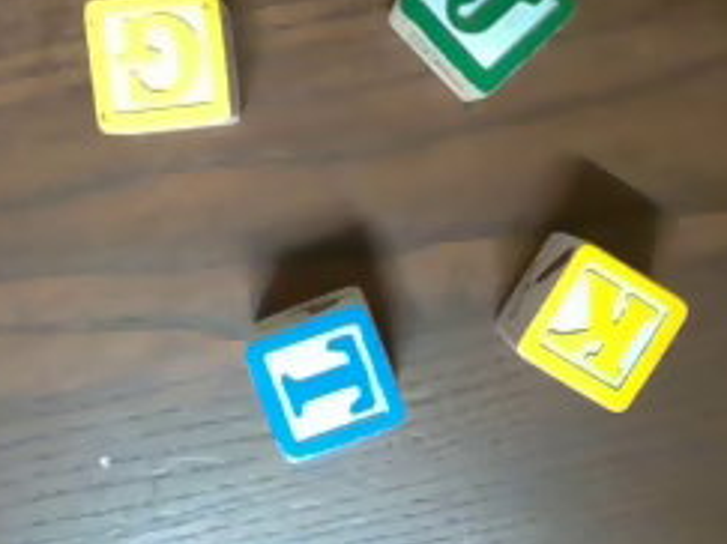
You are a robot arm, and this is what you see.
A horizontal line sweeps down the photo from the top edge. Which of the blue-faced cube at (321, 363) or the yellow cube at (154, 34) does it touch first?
the yellow cube
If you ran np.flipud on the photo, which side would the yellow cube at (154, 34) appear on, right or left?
left
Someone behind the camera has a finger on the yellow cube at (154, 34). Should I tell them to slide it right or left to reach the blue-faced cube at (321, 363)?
right
